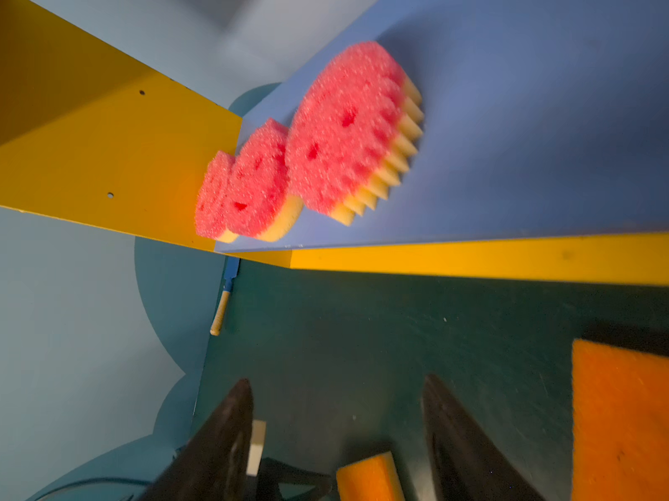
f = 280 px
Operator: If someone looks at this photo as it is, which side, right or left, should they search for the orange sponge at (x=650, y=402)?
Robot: right
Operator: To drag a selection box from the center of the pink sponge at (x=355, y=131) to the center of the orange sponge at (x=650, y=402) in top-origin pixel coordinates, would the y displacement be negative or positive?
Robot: positive
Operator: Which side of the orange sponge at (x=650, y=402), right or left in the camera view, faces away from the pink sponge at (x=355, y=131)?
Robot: right
